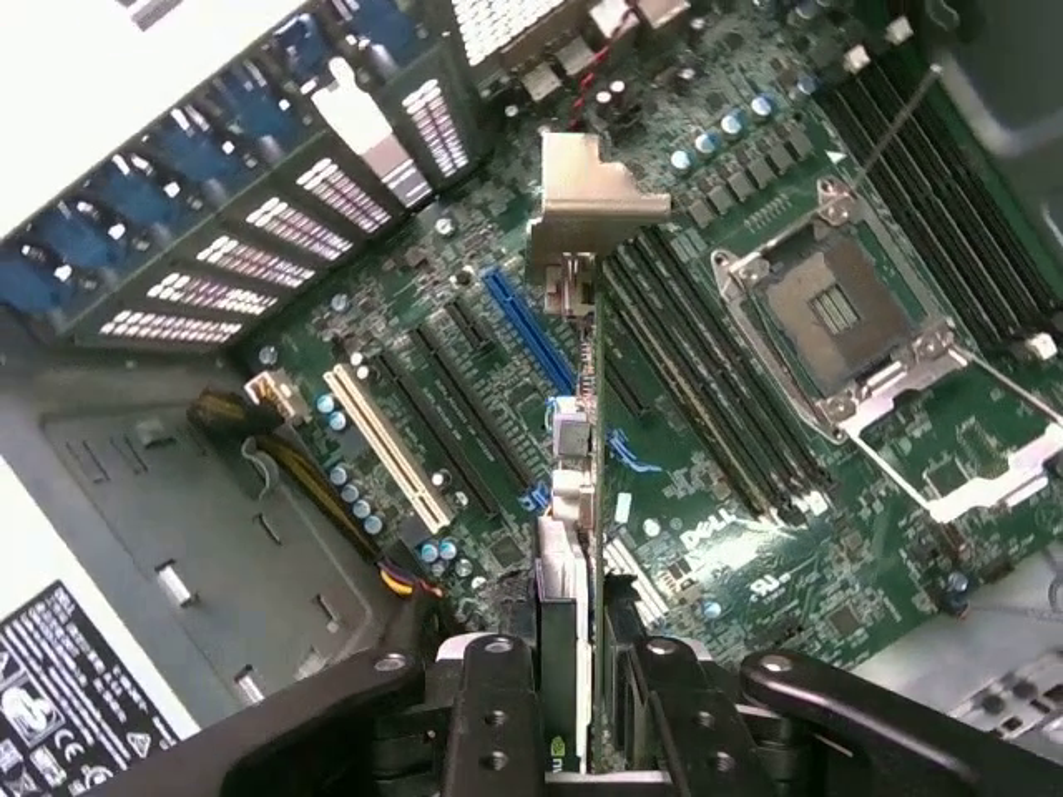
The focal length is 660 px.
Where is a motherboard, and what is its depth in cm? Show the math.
Pixel: (794, 507)
Edges: (424, 571), (991, 173)
Span in the image = √((991 - 424)² + (571 - 173)²) = 693 px
Real span ≈ 30.7 cm
Depth = focal length × real span / span in the image = 660 × 30.7 / 693 = 29.2 cm
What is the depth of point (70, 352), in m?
0.205
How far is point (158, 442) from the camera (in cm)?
21.9
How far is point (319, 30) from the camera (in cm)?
16.9
